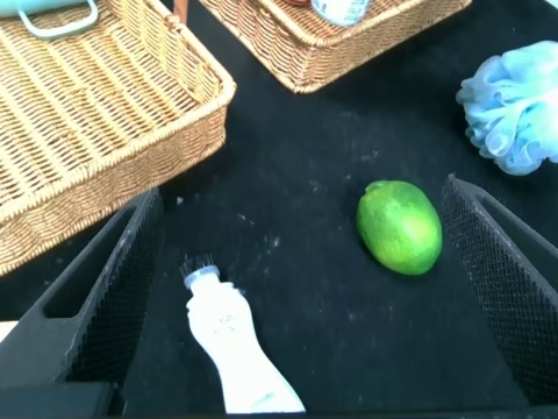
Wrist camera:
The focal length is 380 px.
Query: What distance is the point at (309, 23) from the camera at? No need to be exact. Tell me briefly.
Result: Roughly 47 cm from the viewpoint.
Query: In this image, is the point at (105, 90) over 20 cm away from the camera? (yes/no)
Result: Yes
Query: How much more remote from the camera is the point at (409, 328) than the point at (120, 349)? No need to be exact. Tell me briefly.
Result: By about 23 cm.
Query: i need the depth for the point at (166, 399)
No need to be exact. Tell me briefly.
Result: Approximately 25 cm.
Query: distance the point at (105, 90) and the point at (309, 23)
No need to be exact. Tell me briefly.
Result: Somewhere around 27 cm.
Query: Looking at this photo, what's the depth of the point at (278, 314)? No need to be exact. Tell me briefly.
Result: Looks like 30 cm.
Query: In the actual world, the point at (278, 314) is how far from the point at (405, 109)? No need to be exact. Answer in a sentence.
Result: My estimate is 28 cm.
